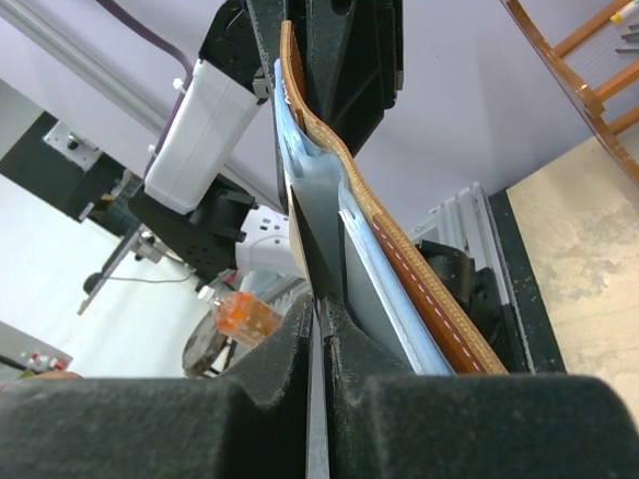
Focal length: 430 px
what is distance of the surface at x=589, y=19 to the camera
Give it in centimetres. 53.8 centimetres from the camera.
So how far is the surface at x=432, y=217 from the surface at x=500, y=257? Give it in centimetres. ~18.7 centimetres
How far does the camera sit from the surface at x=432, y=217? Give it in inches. Somewhere near 30.3 inches.
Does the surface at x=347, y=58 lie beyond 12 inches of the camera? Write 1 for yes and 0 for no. 0
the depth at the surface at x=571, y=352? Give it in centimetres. Approximately 44.3 centimetres.
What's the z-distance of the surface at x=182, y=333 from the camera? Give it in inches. That's 113.7 inches.
